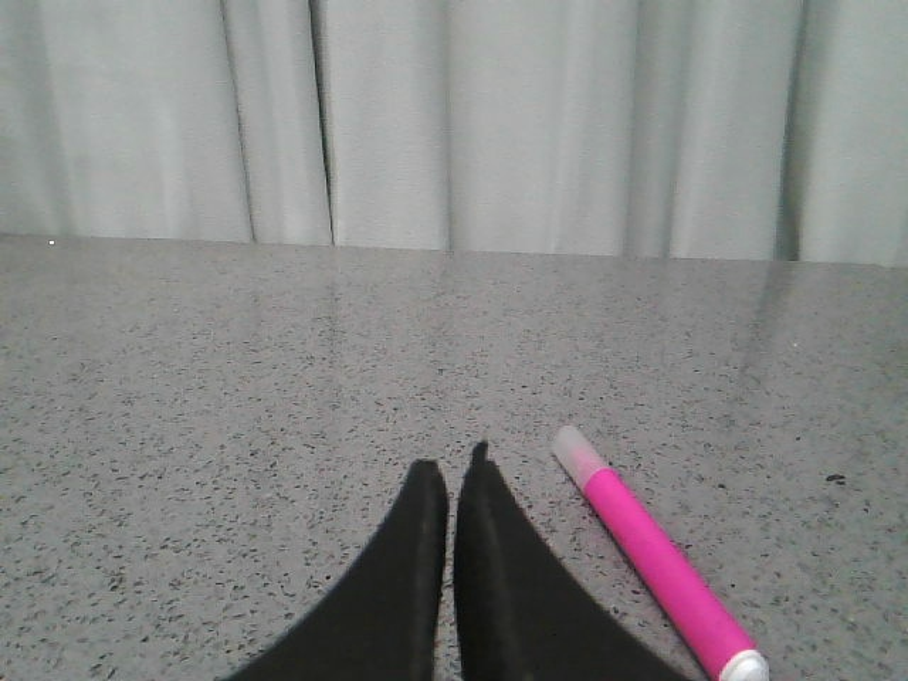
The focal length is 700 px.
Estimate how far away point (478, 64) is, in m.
0.599
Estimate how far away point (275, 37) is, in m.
0.556
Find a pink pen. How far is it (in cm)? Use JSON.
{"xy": [654, 558], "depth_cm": 24.0}
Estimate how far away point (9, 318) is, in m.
0.465
